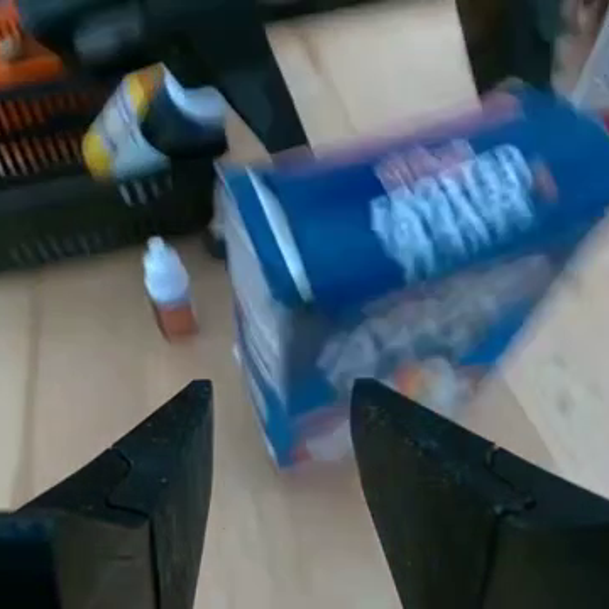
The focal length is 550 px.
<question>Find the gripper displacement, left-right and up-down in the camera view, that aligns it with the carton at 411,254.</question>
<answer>right: 24 mm, up: 29 mm</answer>
